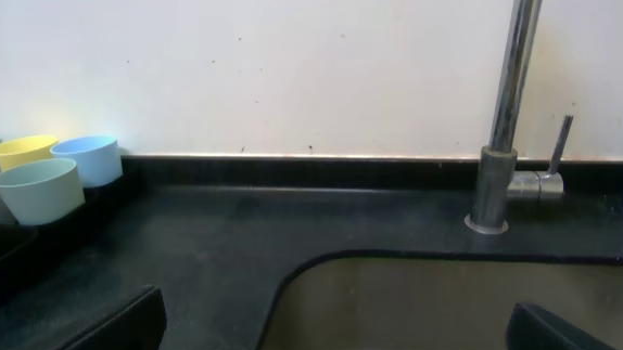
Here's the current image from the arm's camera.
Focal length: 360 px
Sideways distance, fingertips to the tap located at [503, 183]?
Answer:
Right by 6.8 inches
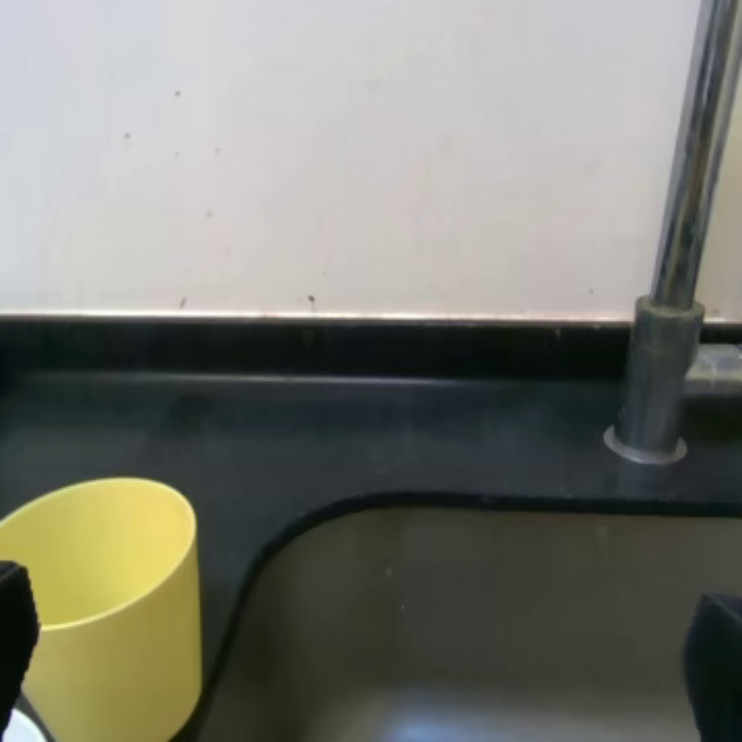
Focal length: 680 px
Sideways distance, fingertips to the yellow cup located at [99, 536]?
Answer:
Left by 4.2 inches
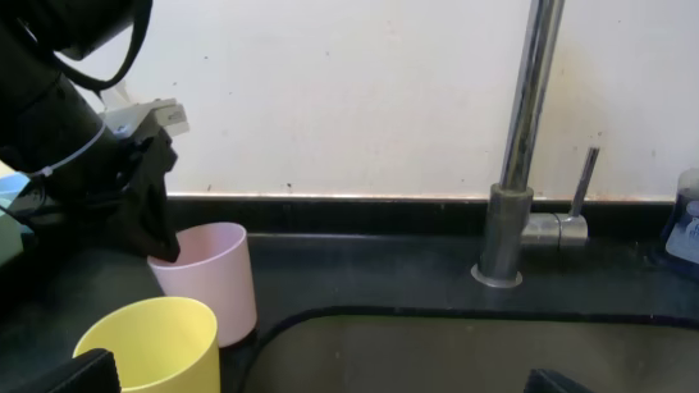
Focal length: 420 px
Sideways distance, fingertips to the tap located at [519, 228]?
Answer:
Right by 6.9 inches
